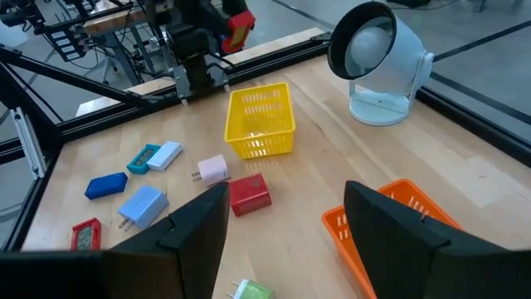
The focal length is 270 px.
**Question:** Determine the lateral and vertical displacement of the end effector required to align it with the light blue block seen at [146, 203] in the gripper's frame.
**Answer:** 18.4 cm left, 16.0 cm down

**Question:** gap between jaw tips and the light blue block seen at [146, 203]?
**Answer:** 34.5 cm

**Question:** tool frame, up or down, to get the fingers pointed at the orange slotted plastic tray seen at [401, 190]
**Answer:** Down

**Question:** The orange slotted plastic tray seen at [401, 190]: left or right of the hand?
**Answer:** Right

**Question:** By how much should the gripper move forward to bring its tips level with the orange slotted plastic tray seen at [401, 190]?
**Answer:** 17.2 cm

